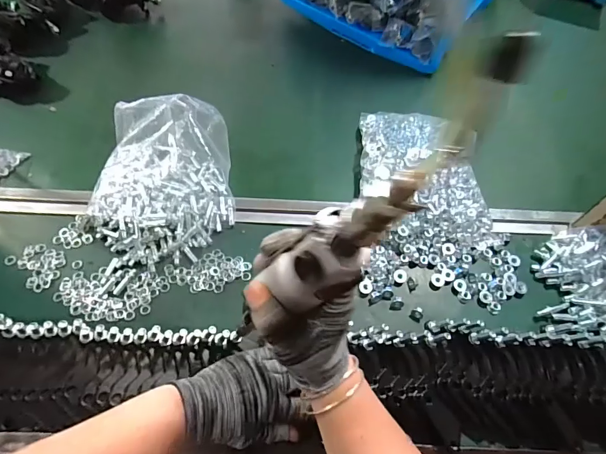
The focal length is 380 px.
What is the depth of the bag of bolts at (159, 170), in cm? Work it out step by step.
Edges: (151, 97), (151, 269)
True span ≈ 24.1 cm
Apparent span = 269 - 97 = 172 px
Distance = focal length × true span / apparent span = 380 × 24.1 / 172 = 53.2 cm
